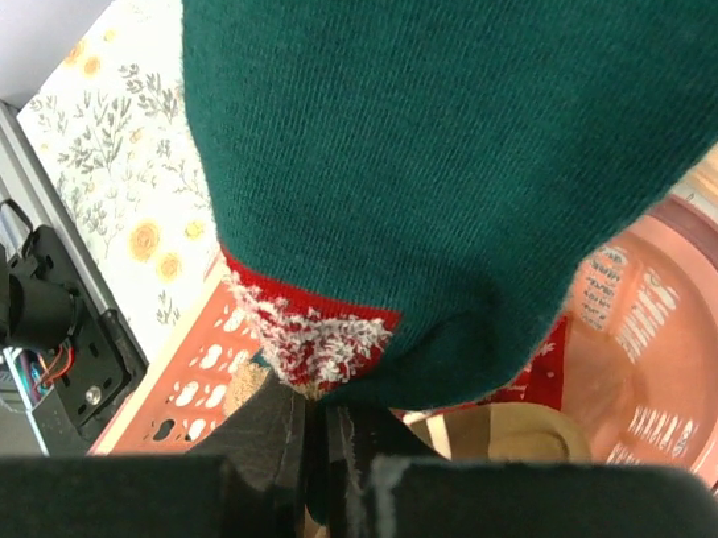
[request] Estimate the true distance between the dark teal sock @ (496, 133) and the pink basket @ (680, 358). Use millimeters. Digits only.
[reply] 188
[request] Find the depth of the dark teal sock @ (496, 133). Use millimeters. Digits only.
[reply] 74
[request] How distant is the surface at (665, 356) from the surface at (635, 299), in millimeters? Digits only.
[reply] 27
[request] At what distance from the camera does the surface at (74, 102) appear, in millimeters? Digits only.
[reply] 576
